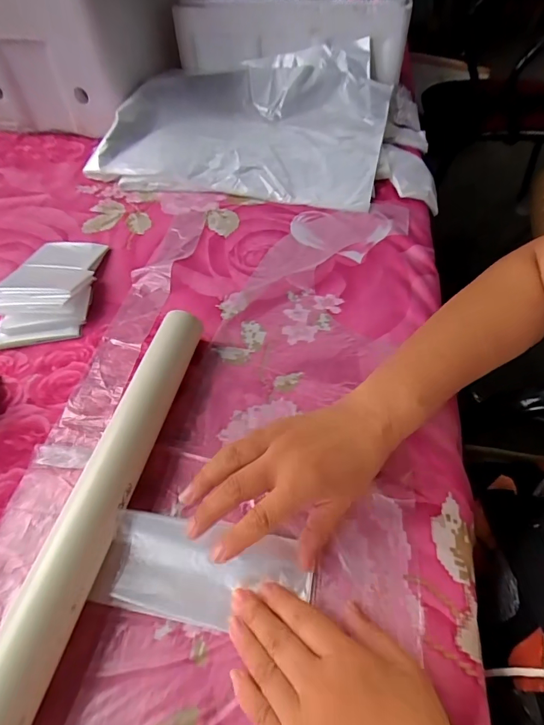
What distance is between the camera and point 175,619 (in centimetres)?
26.4

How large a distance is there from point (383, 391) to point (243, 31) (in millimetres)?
743

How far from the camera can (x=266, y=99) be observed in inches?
27.13

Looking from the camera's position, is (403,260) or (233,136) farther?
(233,136)

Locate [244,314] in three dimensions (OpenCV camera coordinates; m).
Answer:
(-0.029, -0.051, 0.433)

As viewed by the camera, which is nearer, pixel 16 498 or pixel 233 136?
pixel 16 498

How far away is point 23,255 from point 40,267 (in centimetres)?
7.7

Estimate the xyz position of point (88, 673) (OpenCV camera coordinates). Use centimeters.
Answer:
(-11.1, 18.9, 24.6)

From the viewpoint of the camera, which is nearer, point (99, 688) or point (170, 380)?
point (99, 688)

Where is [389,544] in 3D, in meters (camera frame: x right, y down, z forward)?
(0.083, 0.130, 0.290)

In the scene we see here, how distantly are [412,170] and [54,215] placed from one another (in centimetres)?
51.5

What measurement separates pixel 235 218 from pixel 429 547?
17.54 inches

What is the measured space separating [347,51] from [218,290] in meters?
0.538

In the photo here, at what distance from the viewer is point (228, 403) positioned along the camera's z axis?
366 millimetres

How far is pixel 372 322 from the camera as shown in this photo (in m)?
0.424

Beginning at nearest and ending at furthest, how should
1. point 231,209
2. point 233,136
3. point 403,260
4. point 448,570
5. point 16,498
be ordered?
point 448,570, point 16,498, point 403,260, point 231,209, point 233,136

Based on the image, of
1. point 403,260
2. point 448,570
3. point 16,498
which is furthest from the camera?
point 403,260

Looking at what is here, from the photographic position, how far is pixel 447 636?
257 millimetres

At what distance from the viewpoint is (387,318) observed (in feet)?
1.402

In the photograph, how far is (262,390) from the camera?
14.71 inches

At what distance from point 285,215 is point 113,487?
41.0cm

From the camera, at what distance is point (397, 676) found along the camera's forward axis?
8.45 inches

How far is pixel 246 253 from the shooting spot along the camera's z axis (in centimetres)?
50.1
